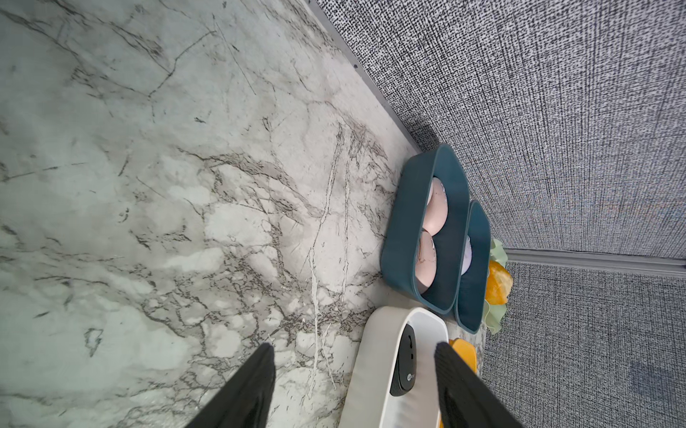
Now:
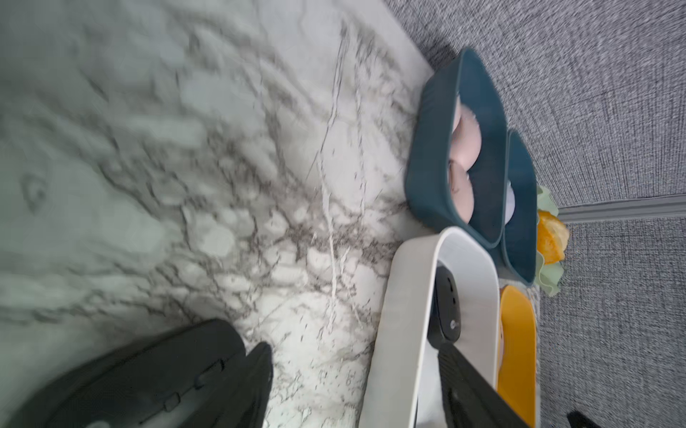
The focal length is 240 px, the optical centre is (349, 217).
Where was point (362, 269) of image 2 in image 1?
[339, 338]
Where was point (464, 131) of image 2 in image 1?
[434, 204]
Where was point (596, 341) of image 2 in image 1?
[526, 367]
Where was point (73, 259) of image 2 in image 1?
[120, 386]
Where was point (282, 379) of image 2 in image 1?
out of view
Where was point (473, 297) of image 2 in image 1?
[428, 349]
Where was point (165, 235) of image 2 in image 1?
[188, 349]
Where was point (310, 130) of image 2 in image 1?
[306, 230]
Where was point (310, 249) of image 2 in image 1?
[299, 333]
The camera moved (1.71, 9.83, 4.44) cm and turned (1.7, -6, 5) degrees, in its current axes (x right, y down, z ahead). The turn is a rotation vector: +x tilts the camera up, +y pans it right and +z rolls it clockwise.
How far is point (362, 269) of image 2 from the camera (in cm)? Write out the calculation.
Match in image 1: (339, 338)
Lens distortion: small, but non-square pixels can throw off triangulation
Estimated depth ≈ 24.6 cm
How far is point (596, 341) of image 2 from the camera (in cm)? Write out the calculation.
Match in image 1: (526, 367)
Lens distortion: small, but non-square pixels can throw off triangulation
Estimated depth ≈ 59.1 cm
